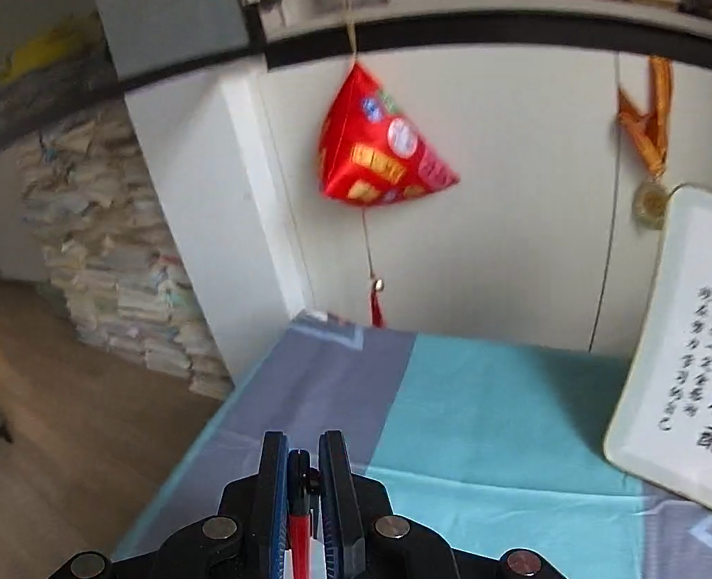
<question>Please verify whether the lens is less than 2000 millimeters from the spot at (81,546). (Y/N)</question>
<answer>Y</answer>
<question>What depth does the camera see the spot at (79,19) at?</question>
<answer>About 47.2 centimeters</answer>
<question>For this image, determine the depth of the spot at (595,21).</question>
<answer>About 41.2 centimeters</answer>
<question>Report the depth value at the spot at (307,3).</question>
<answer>About 59.0 centimeters</answer>
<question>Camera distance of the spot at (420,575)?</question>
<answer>About 5.9 centimeters</answer>
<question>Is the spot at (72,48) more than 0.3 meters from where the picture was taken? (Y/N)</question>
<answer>Y</answer>
